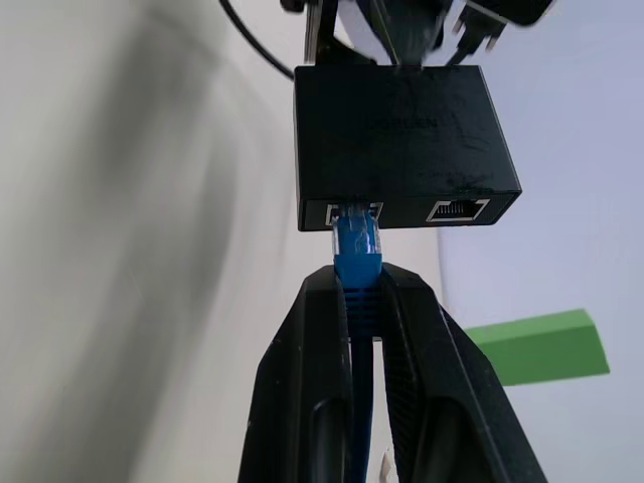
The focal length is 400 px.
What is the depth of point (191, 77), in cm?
23.1
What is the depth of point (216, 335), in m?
0.197
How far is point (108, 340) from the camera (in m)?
0.145
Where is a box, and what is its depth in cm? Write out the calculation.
Pixel: (403, 132)
Edges: (297, 149), (506, 144)
Size in the image = √((506 - 297)² + (149 - 144)²) = 209 px
Actual size ≈ 6.0 cm
Distance = focal length × actual size / size in the image = 400 × 6.0 / 209 = 11.5 cm
